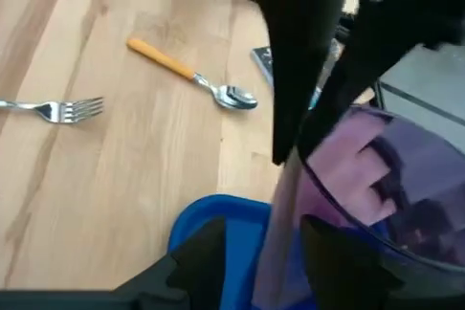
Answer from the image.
**As seen from the camera, a string stretched from the gripper to the orange handle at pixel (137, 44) would run in which direction, left or right?
A. right
B. left**
B.

**Which direction, right or left, in the camera's frame, would you tell someone to slide the gripper so it sits level with the orange handle side to side?
A. left
B. right**
A.

